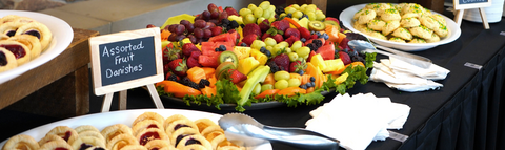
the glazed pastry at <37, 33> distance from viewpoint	101.3 cm
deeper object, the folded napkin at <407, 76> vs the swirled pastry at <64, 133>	the folded napkin
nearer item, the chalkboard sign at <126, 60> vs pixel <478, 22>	the chalkboard sign at <126, 60>
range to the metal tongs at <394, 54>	174.6 cm
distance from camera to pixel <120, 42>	113.2 cm
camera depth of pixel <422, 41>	181.6 cm
